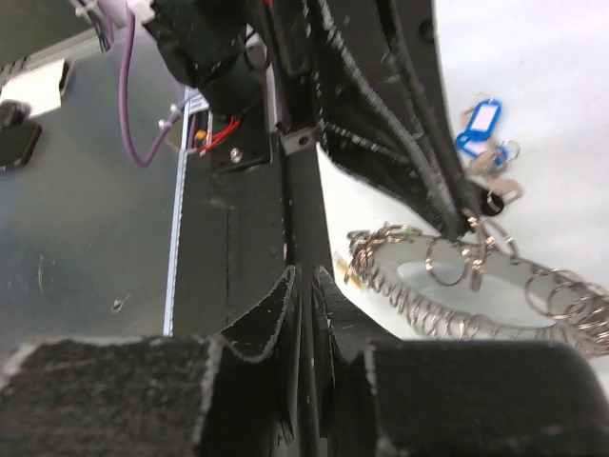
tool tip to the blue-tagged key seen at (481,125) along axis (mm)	206
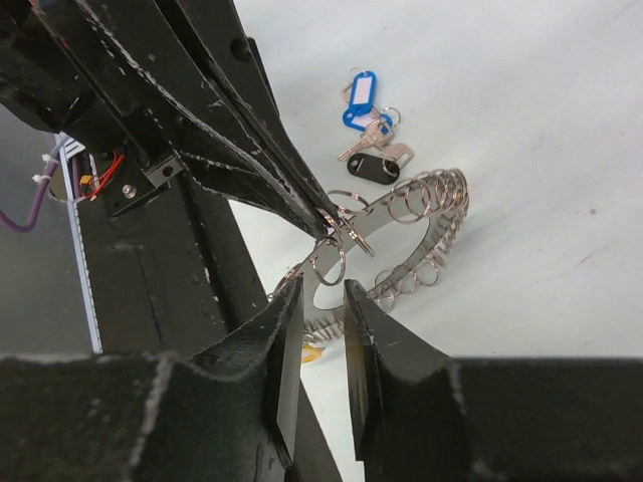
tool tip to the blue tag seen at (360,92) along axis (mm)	257
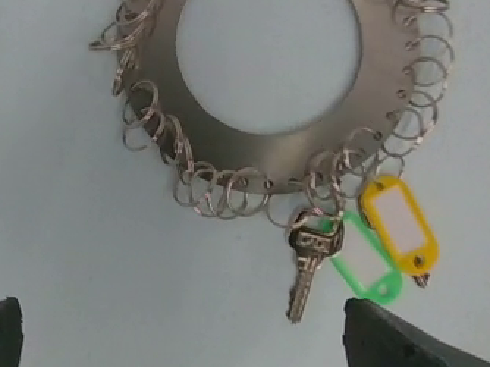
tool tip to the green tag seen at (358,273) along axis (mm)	80
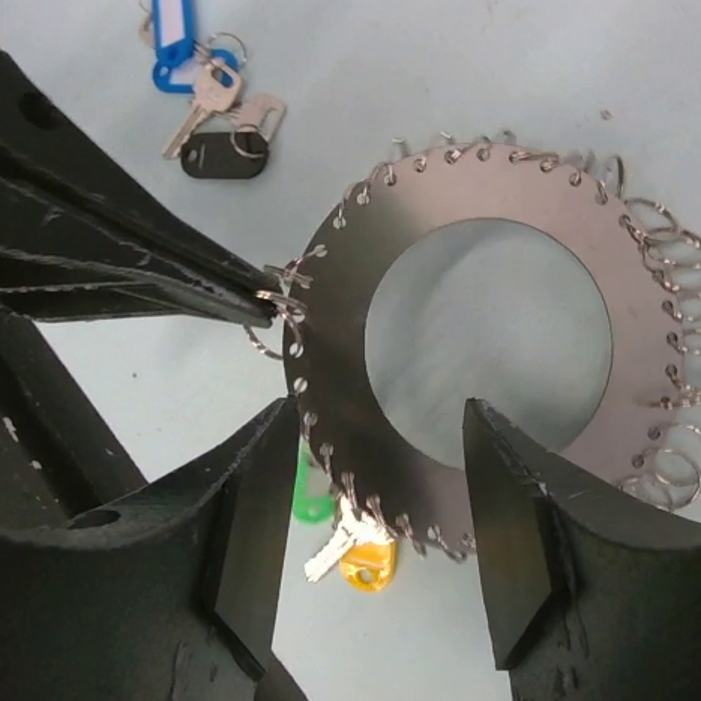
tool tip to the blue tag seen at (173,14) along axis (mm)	228
